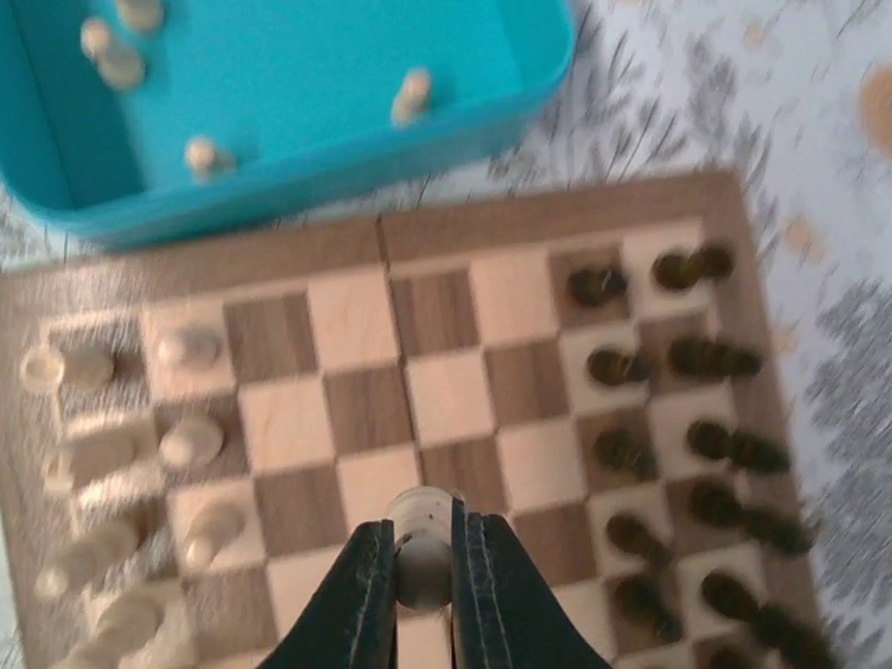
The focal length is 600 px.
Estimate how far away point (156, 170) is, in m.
0.231
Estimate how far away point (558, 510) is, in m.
0.219
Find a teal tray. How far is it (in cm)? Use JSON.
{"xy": [276, 73], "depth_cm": 23.6}
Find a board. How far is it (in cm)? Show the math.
Pixel: (395, 382)
Edge pixels: (3, 517), (784, 413)
Span in the image = sqrt((784 - 3)^2 + (517 - 413)^2) = 788 px
Physical span: about 28.6 cm
Depth = focal length * physical span / span in the image = 600 * 28.6 / 788 = 21.8 cm
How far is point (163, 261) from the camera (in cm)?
20.8
